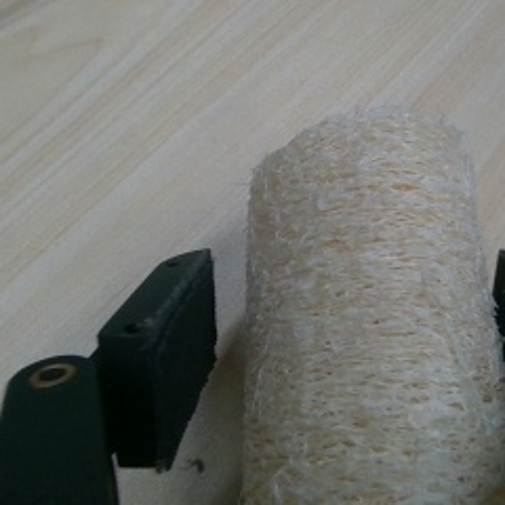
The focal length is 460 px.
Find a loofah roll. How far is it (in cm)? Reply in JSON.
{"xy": [377, 407], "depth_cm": 6.5}
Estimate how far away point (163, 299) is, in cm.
7.3
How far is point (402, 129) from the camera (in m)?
0.081
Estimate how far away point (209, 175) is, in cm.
13.5
